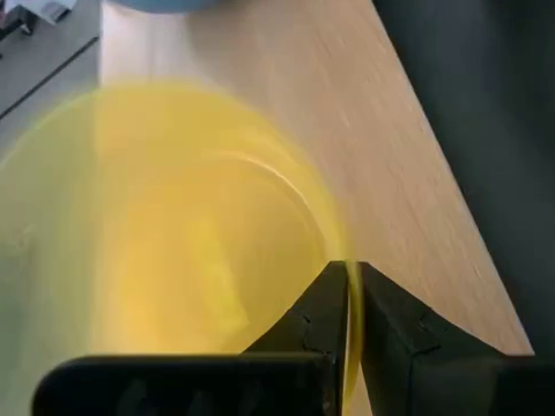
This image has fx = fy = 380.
Prompt: Is point (23, 50) more remote from the camera than point (213, 292)?
Response: yes

Prompt: hey which is further back, point (463, 306) or point (282, 123)
Response: point (282, 123)

Prompt: Estimate the real-world distance between point (235, 79) and point (213, 292). (in mm)
Response: ~116 millimetres

Prompt: Relative to the camera, is point (235, 79) farther off than point (538, 338)?
Response: yes

Prompt: Tell me the distance from the viewpoint to point (350, 194). (in mm)
Response: ~140 millimetres

Prompt: Length of the straight line joining point (23, 50) and point (282, 123) (mm)?
Response: ~2454 millimetres

Prompt: How far is point (538, 338) away from point (463, 306) (mm)?
Response: ~21 millimetres

